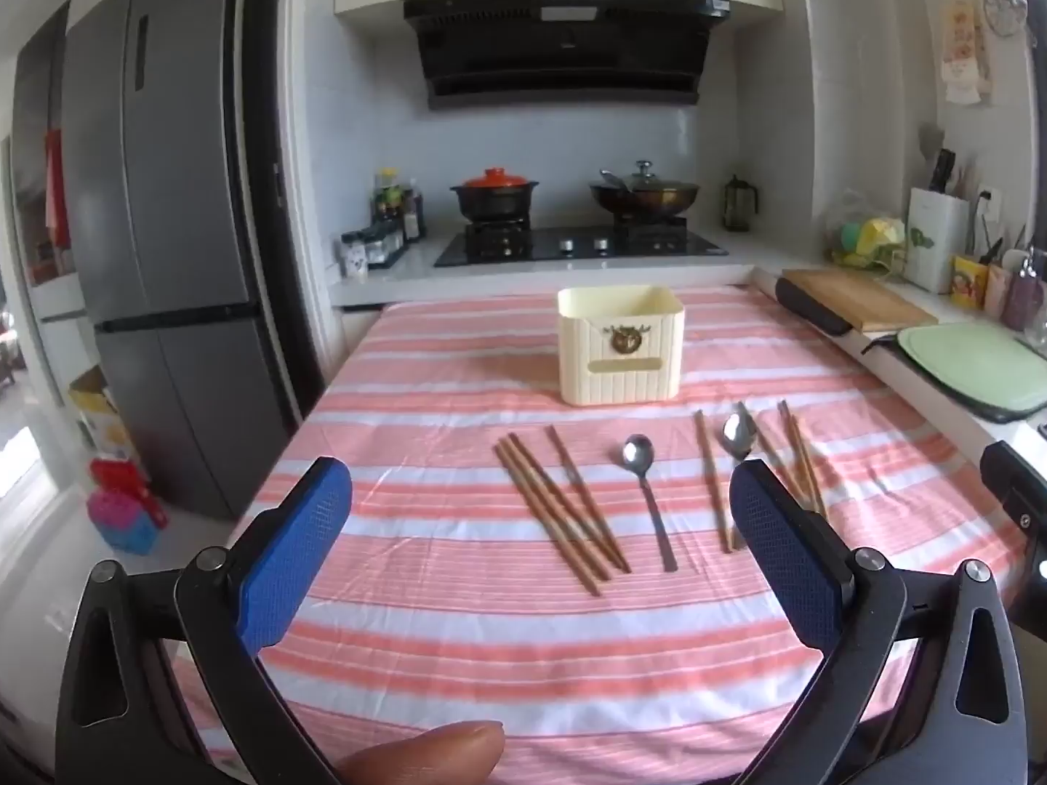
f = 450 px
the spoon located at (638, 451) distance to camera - 47.2 cm
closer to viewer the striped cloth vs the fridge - The striped cloth
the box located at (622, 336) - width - 15.9 cm
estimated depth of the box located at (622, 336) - 55.0 cm
